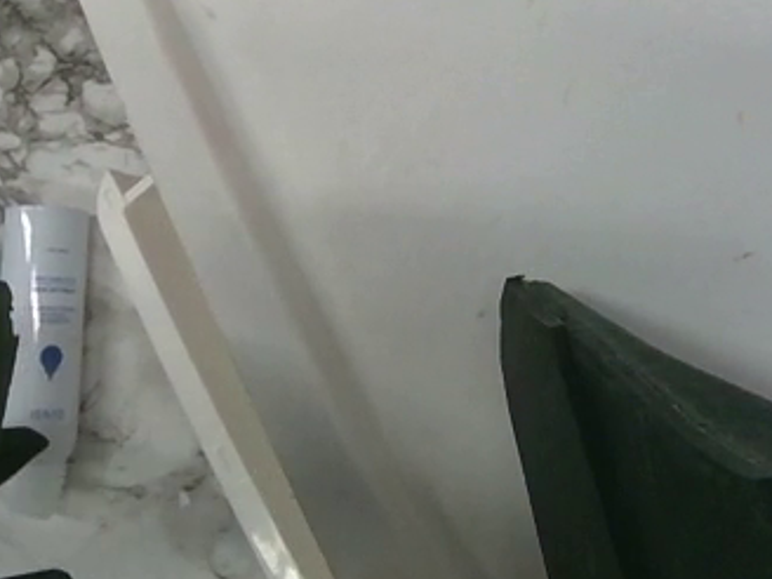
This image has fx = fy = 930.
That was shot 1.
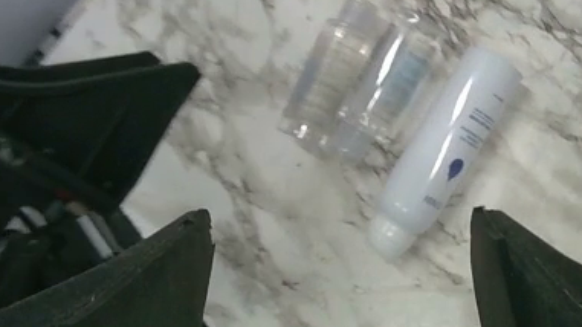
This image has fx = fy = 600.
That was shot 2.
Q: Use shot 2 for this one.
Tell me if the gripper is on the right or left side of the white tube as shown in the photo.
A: Left.
